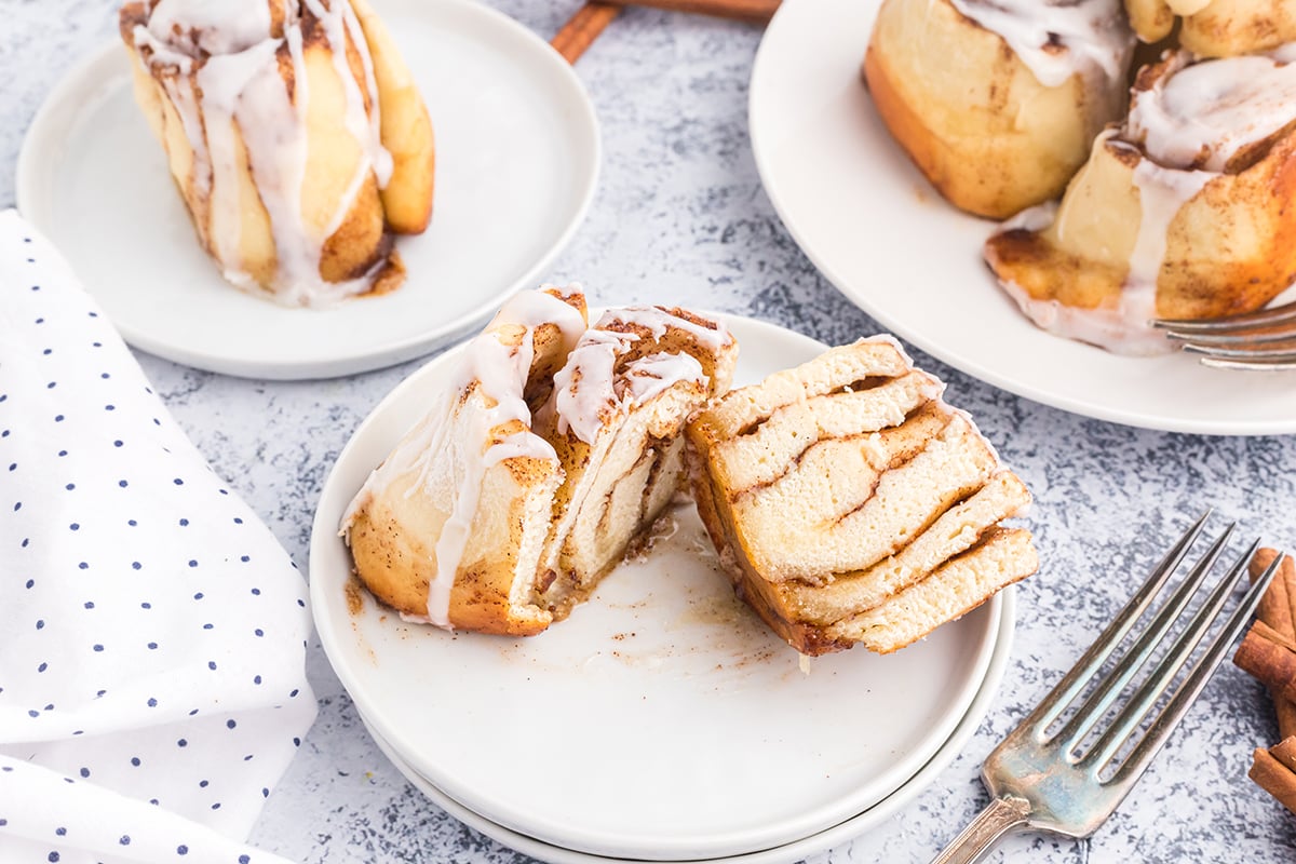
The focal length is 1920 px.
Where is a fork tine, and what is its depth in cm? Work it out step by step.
Location: (1195, 679)
Opposite edges: (1122, 780), (1281, 554)
Apparent span = sqrt((1281 - 1122)^2 + (780 - 554)^2) = 276 px
True span: about 5.2 cm
Distance from the camera = focal length * true span / apparent span = 1920 * 5.2 / 276 = 36.2 cm
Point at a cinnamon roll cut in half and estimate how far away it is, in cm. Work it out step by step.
Location: (536, 462)
Opposite edges: (383, 603), (694, 315)
Apparent span = sqrt((694 - 383)^2 + (603 - 315)^2) = 424 px
True span: about 7.9 cm
Distance from the camera = focal length * true span / apparent span = 1920 * 7.9 / 424 = 35.8 cm
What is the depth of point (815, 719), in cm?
35.6
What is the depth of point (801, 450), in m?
0.37
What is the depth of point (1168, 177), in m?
0.41
